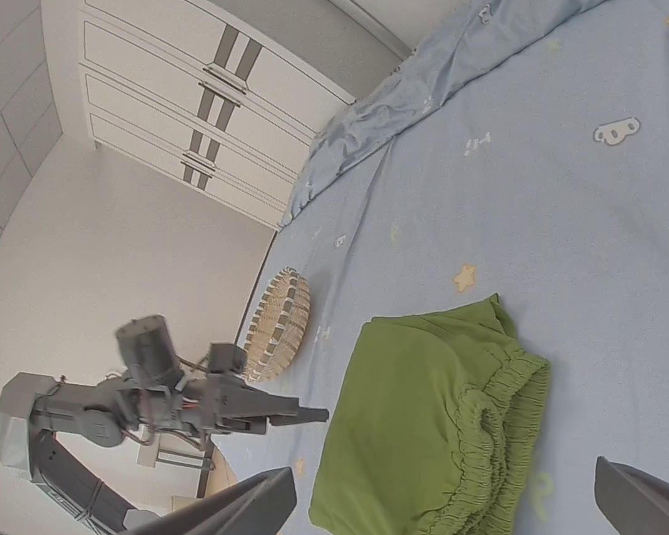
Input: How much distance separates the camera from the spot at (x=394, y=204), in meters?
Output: The camera is 0.608 m from the spot at (x=394, y=204).
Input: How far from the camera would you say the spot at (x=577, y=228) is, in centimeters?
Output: Around 24.5 cm.
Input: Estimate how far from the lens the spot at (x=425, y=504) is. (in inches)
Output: 8.6 in.
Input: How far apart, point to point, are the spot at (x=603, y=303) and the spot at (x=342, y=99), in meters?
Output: About 1.485 m apart.
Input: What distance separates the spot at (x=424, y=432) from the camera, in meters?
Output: Looks like 0.267 m.
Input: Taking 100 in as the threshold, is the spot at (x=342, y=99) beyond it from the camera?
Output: No
